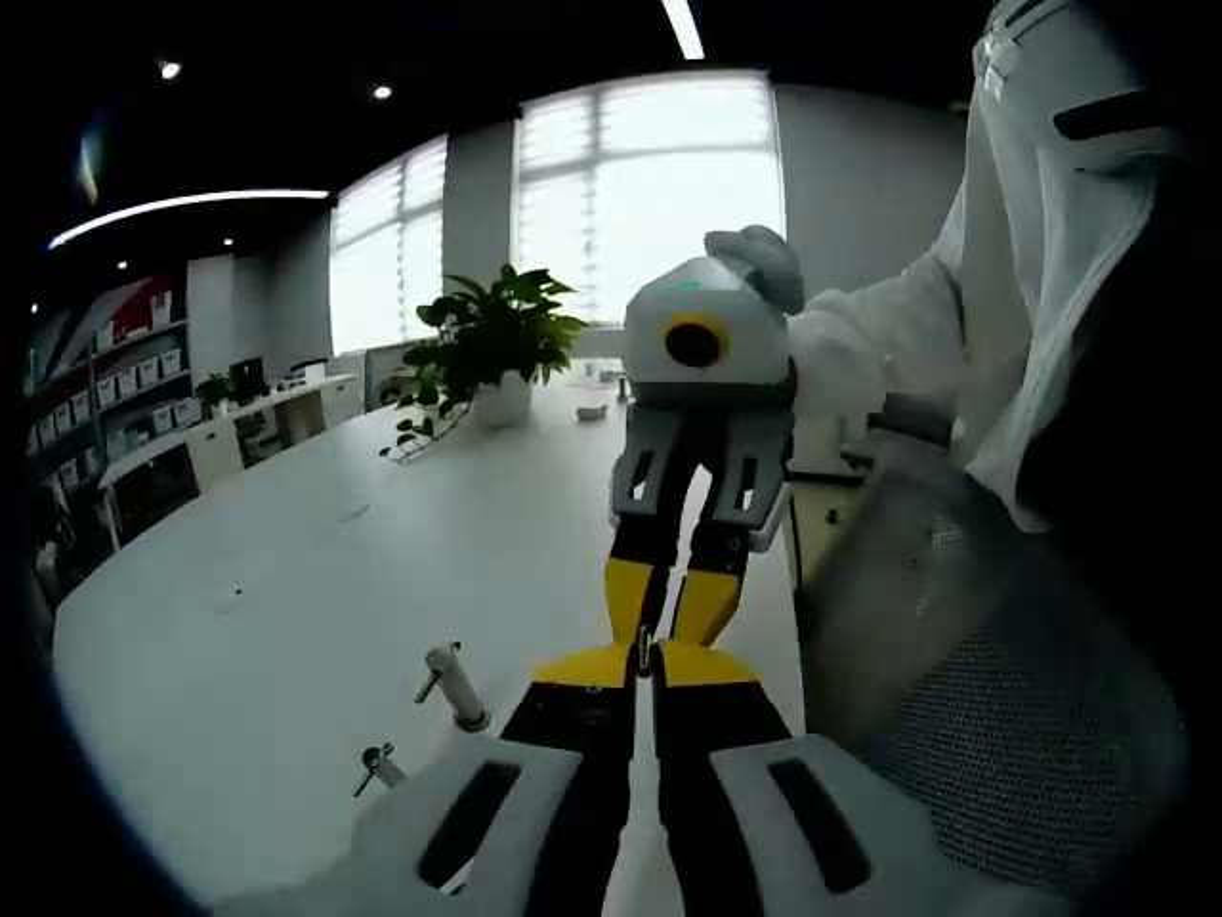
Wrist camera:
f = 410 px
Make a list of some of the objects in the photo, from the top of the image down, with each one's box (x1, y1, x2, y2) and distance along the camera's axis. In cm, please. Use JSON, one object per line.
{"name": "window blind", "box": [516, 71, 785, 325], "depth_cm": 209.3}
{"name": "window blind", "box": [330, 138, 447, 355], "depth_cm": 258.3}
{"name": "green potted plant", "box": [397, 264, 586, 449], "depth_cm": 77.4}
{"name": "white cylinder with metal pin", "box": [416, 642, 491, 732], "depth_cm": 20.6}

